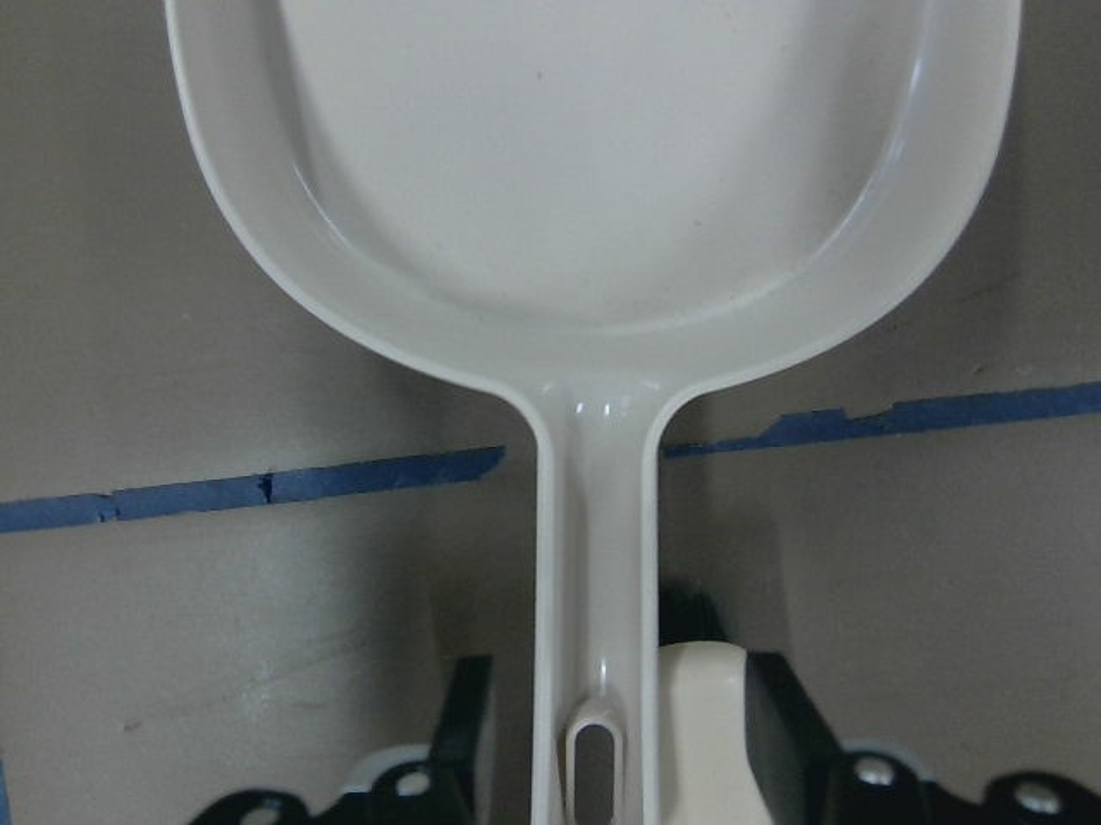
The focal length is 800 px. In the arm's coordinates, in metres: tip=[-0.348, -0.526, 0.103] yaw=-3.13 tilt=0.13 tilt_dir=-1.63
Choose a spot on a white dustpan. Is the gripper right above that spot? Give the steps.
White dustpan: at (594, 213)
Going straight down, the gripper lands at: (607, 659)
Gap right in the picture ≈ 0.002 m
Gap up in the picture ≈ 0.120 m
Picture right, in the arm's axes = (cos(yaw), sin(yaw)) = (cos(-3.13), sin(-3.13)) = (-1.000, -0.012)
Picture up, in the arm's axes = (-sin(yaw), cos(yaw)) = (0.012, -1.000)
Move = gap right × picture right + gap up × picture up = 0.002 × (-1.000, -0.012) + 0.120 × (0.012, -1.000) = (-0.001, -0.120) m
Goal = tip + move = (-0.348, -0.526) + (-0.001, -0.120) = (-0.349, -0.646) m
Distance to move = √((-0.001)² + (-0.120)²) = 0.120 m
Lined up (within 0.02 m)? 0.120 ≥ 0.02, so no
